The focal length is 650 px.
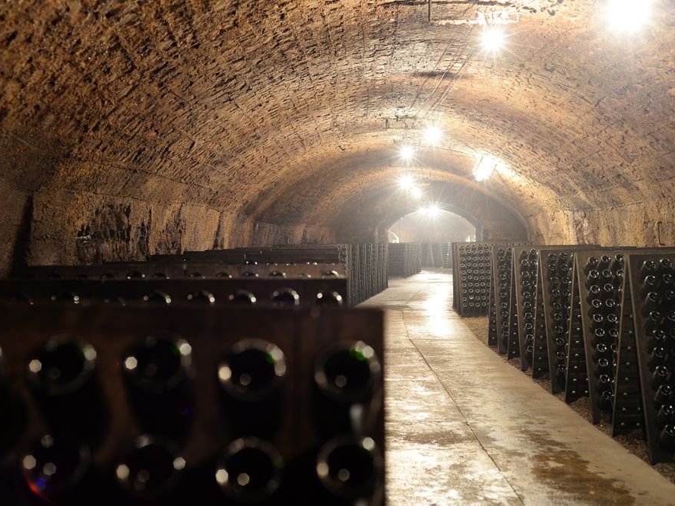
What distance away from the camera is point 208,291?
117 inches

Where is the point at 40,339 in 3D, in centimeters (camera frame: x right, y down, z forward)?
(-81, 24, 176)

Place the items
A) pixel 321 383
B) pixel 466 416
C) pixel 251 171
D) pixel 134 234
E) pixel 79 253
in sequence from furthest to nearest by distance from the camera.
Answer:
1. pixel 251 171
2. pixel 134 234
3. pixel 79 253
4. pixel 466 416
5. pixel 321 383

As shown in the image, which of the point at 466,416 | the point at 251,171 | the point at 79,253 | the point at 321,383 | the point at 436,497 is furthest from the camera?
the point at 251,171

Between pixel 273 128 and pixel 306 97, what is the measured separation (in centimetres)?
109

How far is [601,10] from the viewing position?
4964 mm

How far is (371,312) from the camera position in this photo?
167 centimetres

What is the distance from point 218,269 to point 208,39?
1.77 m

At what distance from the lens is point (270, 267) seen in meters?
4.57

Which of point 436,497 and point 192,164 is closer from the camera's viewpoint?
point 436,497

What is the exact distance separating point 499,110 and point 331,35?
374cm

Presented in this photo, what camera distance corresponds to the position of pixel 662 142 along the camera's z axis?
6878 millimetres

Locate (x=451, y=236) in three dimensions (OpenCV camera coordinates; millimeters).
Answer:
(7412, -1068, 42770)

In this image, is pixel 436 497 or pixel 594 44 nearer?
pixel 436 497

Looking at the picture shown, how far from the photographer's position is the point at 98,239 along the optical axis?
22.9 feet

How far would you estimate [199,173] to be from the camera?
29.1ft

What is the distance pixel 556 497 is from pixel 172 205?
21.6 feet

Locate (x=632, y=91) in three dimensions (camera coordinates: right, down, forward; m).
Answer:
(2.77, -1.51, 6.18)

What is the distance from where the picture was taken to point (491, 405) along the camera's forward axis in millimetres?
5412

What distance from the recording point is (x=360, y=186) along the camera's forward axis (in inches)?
717

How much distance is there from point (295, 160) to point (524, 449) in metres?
8.30

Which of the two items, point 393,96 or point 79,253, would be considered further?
point 393,96

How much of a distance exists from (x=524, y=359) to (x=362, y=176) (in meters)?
10.5
